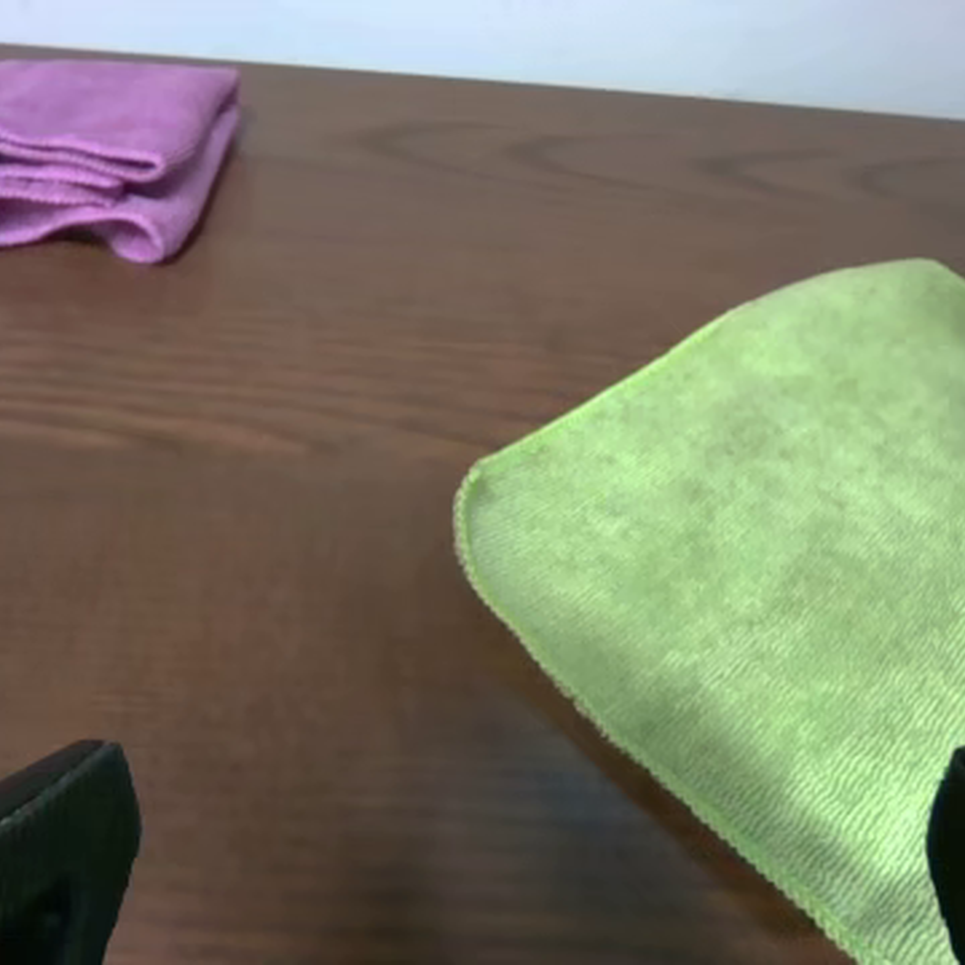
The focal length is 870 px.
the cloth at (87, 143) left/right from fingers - Left: 7in
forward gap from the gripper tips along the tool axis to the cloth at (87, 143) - 13in
